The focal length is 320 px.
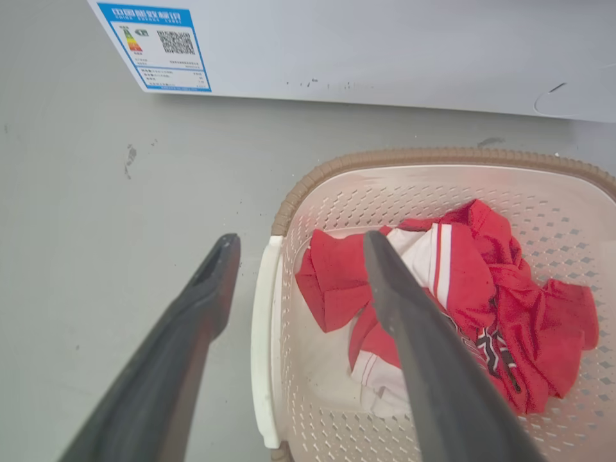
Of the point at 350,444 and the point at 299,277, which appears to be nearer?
the point at 350,444

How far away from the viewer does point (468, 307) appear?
1.007ft

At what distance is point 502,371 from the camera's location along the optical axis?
28.8 cm

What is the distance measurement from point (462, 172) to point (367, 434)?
253 millimetres

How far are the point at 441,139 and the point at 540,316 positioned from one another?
227mm

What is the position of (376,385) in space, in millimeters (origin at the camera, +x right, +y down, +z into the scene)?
(72, 162, 331)

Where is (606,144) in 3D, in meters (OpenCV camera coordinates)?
(0.438, -0.126, 0.434)

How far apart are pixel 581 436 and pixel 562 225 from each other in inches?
7.32

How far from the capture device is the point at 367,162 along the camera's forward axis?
0.801ft

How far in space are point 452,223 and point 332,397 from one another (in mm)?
225

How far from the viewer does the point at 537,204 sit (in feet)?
0.97

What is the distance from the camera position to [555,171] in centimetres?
25.3

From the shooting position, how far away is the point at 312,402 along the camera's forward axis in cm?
32.1

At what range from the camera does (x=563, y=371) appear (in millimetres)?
271

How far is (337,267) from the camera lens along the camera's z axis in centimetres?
35.9

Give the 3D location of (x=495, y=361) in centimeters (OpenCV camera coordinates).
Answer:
(17.8, 12.4, 29.4)

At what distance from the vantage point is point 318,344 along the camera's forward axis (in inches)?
14.15

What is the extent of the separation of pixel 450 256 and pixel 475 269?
1.09 inches

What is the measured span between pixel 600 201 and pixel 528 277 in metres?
0.11

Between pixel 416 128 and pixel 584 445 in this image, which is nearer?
pixel 584 445
